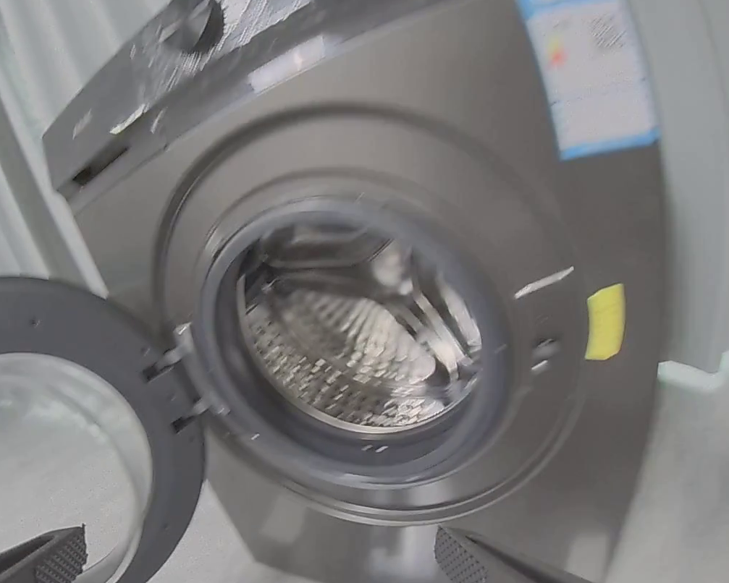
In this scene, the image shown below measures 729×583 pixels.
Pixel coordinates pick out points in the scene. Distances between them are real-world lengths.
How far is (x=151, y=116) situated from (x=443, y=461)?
44.9 cm

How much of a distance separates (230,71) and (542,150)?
9.47 inches

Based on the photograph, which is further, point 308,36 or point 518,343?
point 518,343

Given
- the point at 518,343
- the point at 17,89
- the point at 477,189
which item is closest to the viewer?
the point at 477,189

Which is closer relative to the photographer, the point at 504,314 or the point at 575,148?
the point at 575,148

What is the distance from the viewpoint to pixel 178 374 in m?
0.41

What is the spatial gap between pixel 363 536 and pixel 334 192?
440 millimetres

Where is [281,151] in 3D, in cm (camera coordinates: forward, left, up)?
(30.7, 6.4, 11.9)

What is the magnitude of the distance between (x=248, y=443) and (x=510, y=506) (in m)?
0.34

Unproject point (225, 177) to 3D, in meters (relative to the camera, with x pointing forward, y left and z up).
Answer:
(0.330, 0.124, 0.109)

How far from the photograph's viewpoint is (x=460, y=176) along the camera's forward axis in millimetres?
279

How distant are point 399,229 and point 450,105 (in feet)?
0.33

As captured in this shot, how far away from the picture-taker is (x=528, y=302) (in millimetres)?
300

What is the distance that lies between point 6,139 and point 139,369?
1.29 m

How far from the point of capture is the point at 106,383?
34.3 centimetres

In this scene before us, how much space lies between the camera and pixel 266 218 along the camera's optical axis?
1.091ft

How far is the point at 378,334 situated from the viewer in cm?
67.2

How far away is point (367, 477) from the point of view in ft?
1.35

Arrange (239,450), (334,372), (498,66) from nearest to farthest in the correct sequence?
(498,66)
(239,450)
(334,372)

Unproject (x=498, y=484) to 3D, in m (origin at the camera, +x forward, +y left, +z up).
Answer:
(0.364, -0.148, -0.192)

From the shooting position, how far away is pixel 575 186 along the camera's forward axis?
255mm

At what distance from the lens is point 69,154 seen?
348mm

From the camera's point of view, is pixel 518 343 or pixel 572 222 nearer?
pixel 572 222
